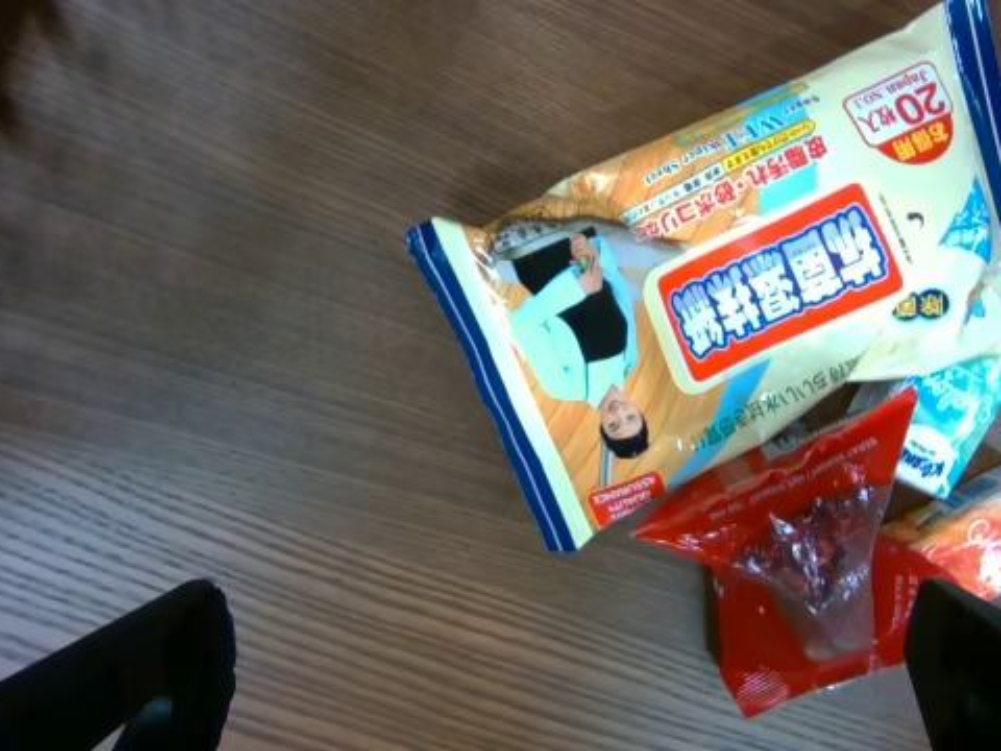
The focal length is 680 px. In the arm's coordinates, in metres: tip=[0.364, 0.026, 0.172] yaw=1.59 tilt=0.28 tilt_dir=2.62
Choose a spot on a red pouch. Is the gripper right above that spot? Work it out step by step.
Red pouch: pixel (808, 553)
Where the gripper would land: (506, 384)
Error right in the image ≈ 0.105 m
Error up in the image ≈ -0.058 m
Image right, in the arm's axes = (cos(yaw), sin(yaw)) = (cos(1.59), sin(1.59)) = (-0.019, 1.000)
Image up, in the arm's axes = (-sin(yaw), cos(yaw)) = (-1.000, -0.019)
Move = error right × image right + error up × image up = 0.105 × (-0.019, 1.000) + (-0.058) × (-1.000, -0.019) = (0.056, 0.106) m
Target = tip + move = (0.364, 0.026) + (0.056, 0.106) = (0.420, 0.132) m
Distance to move = √(0.056² + 0.106²) = 0.120 m
Lined up (within 0.02 m)? 0.120 ≥ 0.02, so no
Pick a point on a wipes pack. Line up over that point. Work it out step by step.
Wipes pack: pixel (739, 313)
Where the gripper would land: (506, 384)
Error right in the image ≈ 0.085 m
Error up in the image ≈ 0.024 m
Image right, in the arm's axes = (cos(yaw), sin(yaw)) = (cos(1.59), sin(1.59)) = (-0.019, 1.000)
Image up, in the arm's axes = (-sin(yaw), cos(yaw)) = (-1.000, -0.019)
Move = error right × image right + error up × image up = 0.085 × (-0.019, 1.000) + 0.024 × (-1.000, -0.019) = (-0.026, 0.085) m
Target = tip + move = (0.364, 0.026) + (-0.026, 0.085) = (0.338, 0.111) m
Distance to move = √((-0.026)² + 0.085²) = 0.089 m
Lined up to begin with (within 0.02 m)? 0.089 ≥ 0.02, so no
